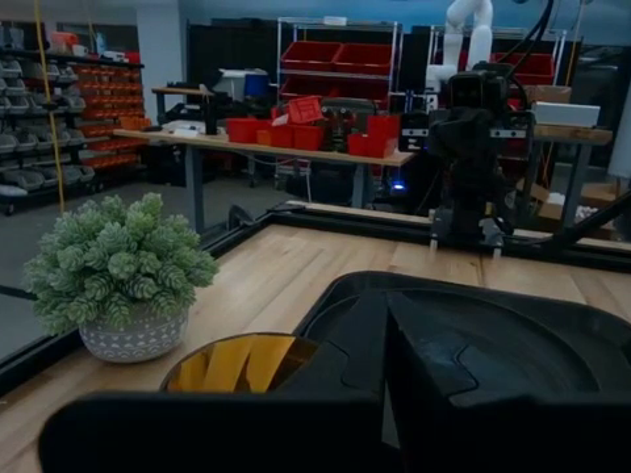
Say which is nearer to the lens: the point at 326,237 or the point at 442,377.
[A] the point at 326,237 [B] the point at 442,377
B
i need the depth for the point at 171,355
[A] 7.7 inches [B] 23.2 inches [C] 16.1 inches [D] 11.1 inches
C
Check: the point at 47,192 nearer than 70 inches to camera?
[A] No [B] Yes
A
How far does the point at 179,47 lie from the point of view of this shot?
[A] 187.0 inches [B] 101.3 inches [C] 344.9 inches
A
